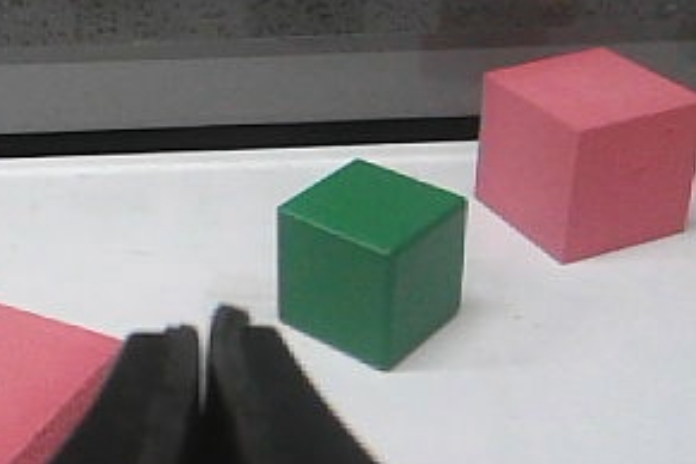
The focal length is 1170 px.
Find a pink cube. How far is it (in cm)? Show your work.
Location: (589, 137)
Edge pixels: (479, 147), (693, 164)
Span in the image = √((693 − 479)² + (164 − 147)²) = 215 px
True span ≈ 8.3 cm
Distance from the camera = focal length × true span ÷ span in the image = 1170 × 8.3 ÷ 215 = 45.2 cm
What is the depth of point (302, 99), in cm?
56.3
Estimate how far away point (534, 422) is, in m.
0.386
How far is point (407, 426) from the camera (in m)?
0.386
